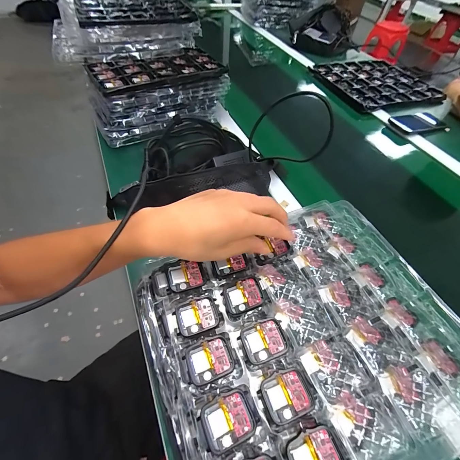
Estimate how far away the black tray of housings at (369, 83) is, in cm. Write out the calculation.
Edge pixels: (309, 68), (445, 99)
Real span ≈ 47.2 cm
Apparent span = √((445 - 309)² + (99 - 68)²) = 139 px
Focal length ≈ 250 px
Depth = focal length · real span / apparent span = 250 · 47.2 / 139 = 84.9 cm
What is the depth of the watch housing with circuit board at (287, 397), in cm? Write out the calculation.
Edge pixels: (273, 375), (296, 419)
Real span ≈ 4.6 cm
Apparent span = √((296 - 273)² + (419 - 375)²) = 50 px
Depth = focal length · real span / apparent span = 250 · 4.6 / 50 = 23.0 cm
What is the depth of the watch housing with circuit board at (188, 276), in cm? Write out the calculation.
Edge pixels: (168, 280), (201, 270)
Real span ≈ 4.1 cm
Apparent span = √((201 - 168)² + (280 - 270)²) = 34 px
Depth = focal length · real span / apparent span = 250 · 4.1 / 34 = 30.1 cm
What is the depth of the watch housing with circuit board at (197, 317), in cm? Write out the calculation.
Edge pixels: (177, 324), (216, 309)
Real span ≈ 4.5 cm
Apparent span = √((216 - 177)² + (324 - 309)²) = 42 px
Depth = focal length · real span / apparent span = 250 · 4.5 / 42 = 26.8 cm
